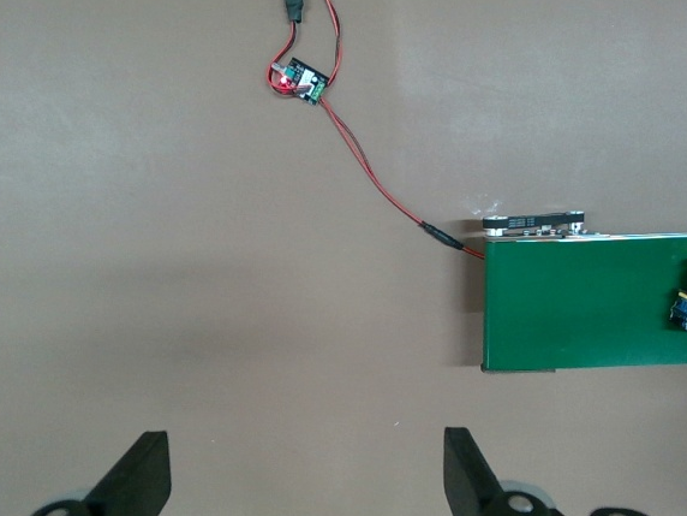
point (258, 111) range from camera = 0.552 m.
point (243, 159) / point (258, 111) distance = 0.059 m.
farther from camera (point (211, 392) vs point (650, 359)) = Point (211, 392).
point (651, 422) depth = 0.615 m.
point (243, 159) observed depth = 0.562 m.
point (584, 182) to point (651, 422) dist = 0.337 m.
